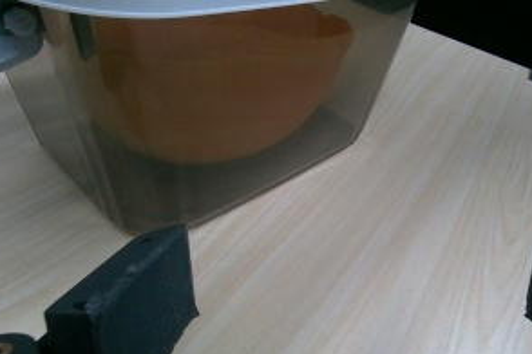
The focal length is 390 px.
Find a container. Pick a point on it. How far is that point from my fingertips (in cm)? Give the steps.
Where the fingertips would meet: pixel (359, 243), depth: about 11.4 cm
Container: pixel (189, 107), depth: about 16.0 cm
Forward = object depth - fingertip depth = 16.0 - 11.4 = 4.6 cm
Right of the fingertips: about -6.5 cm
Down from the fingertips: about -5.2 cm
Total distance = sqrt(forward^2 + right^2 + down^2) = sqrt(4.6^2 + (-6.5)^2 + (-5.2)^2) = 9.5 cm
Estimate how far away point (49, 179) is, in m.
0.223
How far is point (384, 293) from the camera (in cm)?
21.1
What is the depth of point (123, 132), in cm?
15.2
